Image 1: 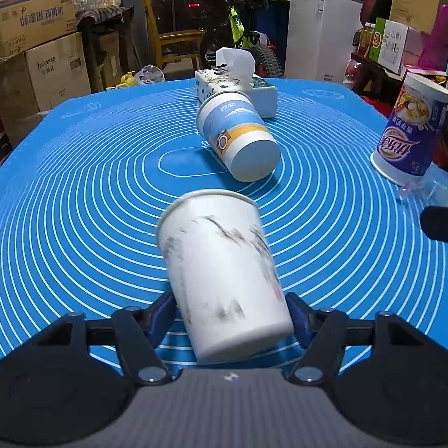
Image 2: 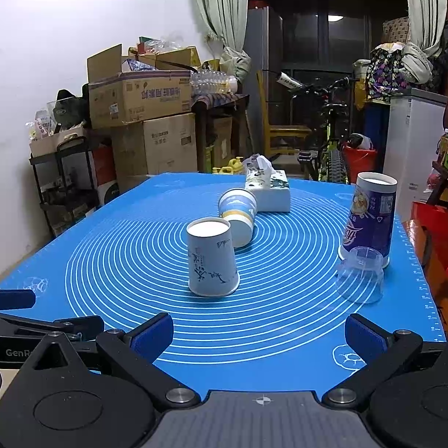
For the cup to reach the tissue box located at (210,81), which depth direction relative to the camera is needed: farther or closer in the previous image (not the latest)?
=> farther
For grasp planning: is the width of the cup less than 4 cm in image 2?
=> no
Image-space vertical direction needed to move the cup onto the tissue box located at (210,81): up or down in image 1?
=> up
